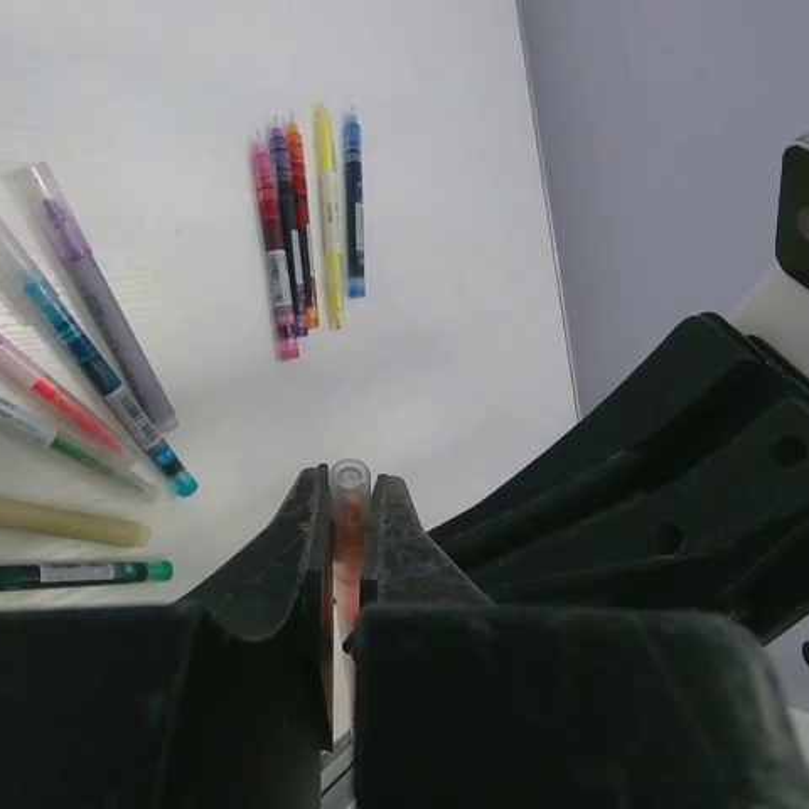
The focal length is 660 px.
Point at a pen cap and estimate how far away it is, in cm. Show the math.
Pixel: (37, 186)
Edges: (28, 167), (79, 260)
Size in pixels = sqrt((79 - 28)^2 + (260 - 167)^2) = 106 px
Physical size ≈ 4.0 cm
Depth = focal length * physical size / size in pixels = 660 * 4.0 / 106 = 24.9 cm
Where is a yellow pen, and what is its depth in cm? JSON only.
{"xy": [327, 150], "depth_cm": 39.5}
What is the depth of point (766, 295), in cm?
17.6
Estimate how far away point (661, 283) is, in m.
0.67
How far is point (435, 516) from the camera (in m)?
0.47
